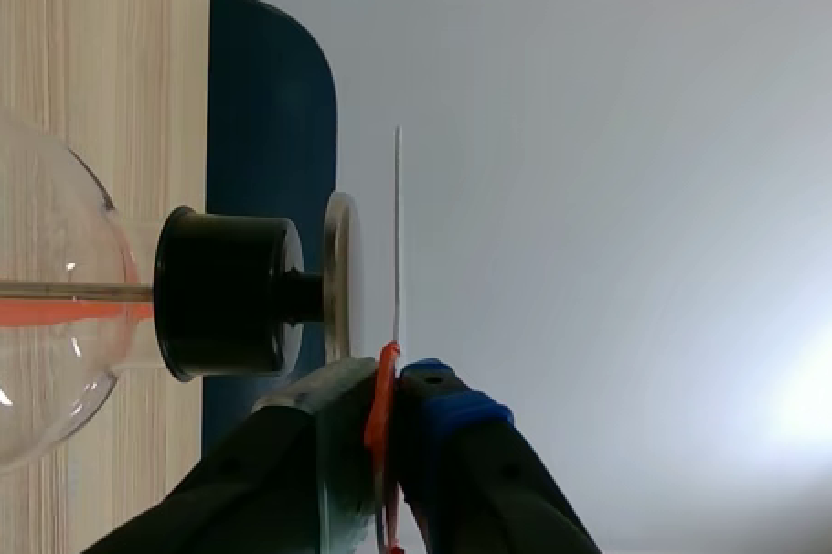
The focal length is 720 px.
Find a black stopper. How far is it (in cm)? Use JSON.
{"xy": [234, 295], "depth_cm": 14.8}
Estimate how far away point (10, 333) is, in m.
0.146
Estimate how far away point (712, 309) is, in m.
1.390
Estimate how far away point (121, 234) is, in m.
0.153
